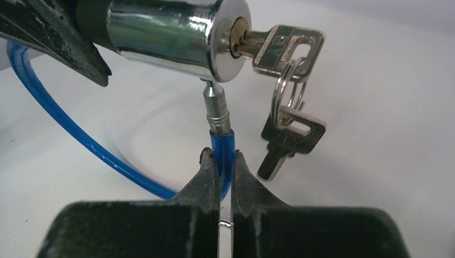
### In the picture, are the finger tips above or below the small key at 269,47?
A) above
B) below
B

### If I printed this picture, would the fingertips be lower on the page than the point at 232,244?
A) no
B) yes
A

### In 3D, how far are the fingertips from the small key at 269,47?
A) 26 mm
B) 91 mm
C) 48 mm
B

